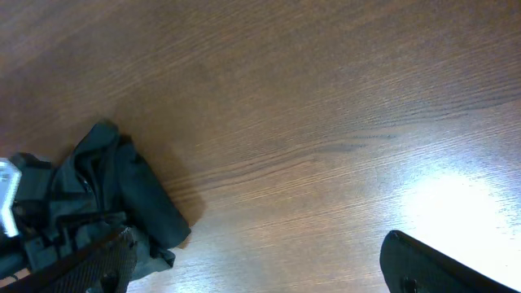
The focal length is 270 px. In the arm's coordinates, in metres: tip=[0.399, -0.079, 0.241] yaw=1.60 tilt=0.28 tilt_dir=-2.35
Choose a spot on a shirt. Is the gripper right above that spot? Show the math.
Shirt: at (123, 187)
Where the gripper would land: (297, 129)
Offset right in the image ≈ -0.235 m
Offset up in the image ≈ -0.084 m
Image right, in the arm's axes = (cos(yaw), sin(yaw)) = (cos(1.60), sin(1.60)) = (-0.029, 1.000)
Image up, in the arm's axes = (-sin(yaw), cos(yaw)) = (-1.000, -0.029)
Move = offset right × image right + offset up × image up = -0.235 × (-0.029, 1.000) + (-0.084) × (-1.000, -0.029) = (0.091, -0.233) m
Target = tip + move = (0.399, -0.079) + (0.091, -0.233) = (0.490, -0.312) m
Distance to move = √(0.091² + (-0.233)²) = 0.250 m
Lined up (within 0.02 m)? 0.250 ≥ 0.02, so no
